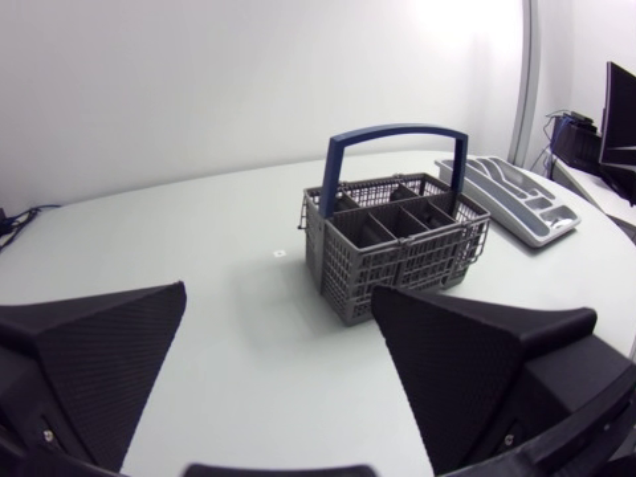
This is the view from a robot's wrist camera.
**Question:** How much distance separates the camera from the basket at (411, 265)? Reply in plain English.
**Answer:** Approximately 34.3 centimetres.

**Question:** What's the camera's distance to the spot at pixel (45, 277)? Reply in plain English.
**Answer:** It's 36.2 centimetres away.

**Question:** If I'm looking through this camera, how far away is the spot at pixel (333, 317)? Reply in plain English.
**Answer:** Depth: 36.8 centimetres.

**Question:** Camera distance of the spot at pixel (157, 255)? Reply in plain English.
**Answer:** Maybe 44.8 centimetres.

**Question:** Which lies at the greater depth: the spot at pixel (196, 61) or the spot at pixel (215, 259)? Reply in plain English.
**Answer:** Probably the spot at pixel (196, 61).

**Question:** Is the spot at pixel (327, 203) farther from the camera than the spot at pixel (481, 52), or is it the other way around? Reply in plain English.
**Answer:** the spot at pixel (481, 52)

